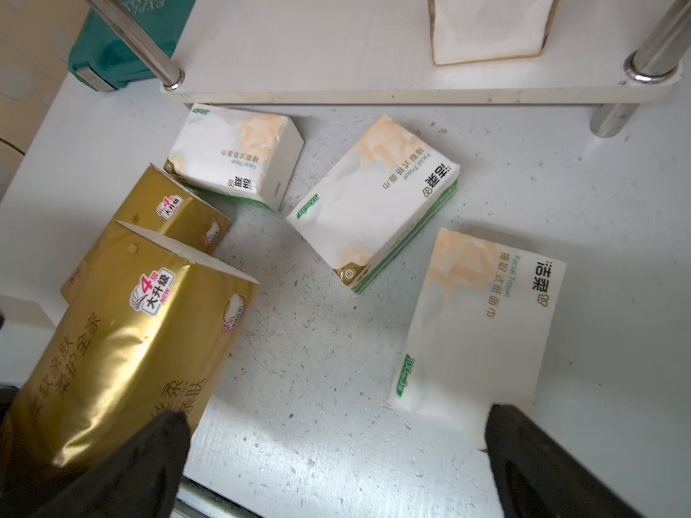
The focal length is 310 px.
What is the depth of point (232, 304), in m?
0.219
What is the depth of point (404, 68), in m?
0.293
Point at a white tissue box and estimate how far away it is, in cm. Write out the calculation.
Position in the image: (235, 151)
Edge pixels: (180, 132), (294, 167)
Span in the image = sqrt((294 - 180)**2 + (167 - 132)**2) = 119 px
Real span ~ 13.9 cm
Depth = focal length * real span / span in the image = 310 * 13.9 / 119 = 36.2 cm
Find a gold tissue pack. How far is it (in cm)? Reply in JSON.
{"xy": [132, 360], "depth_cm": 17.0}
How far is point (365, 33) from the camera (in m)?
0.322
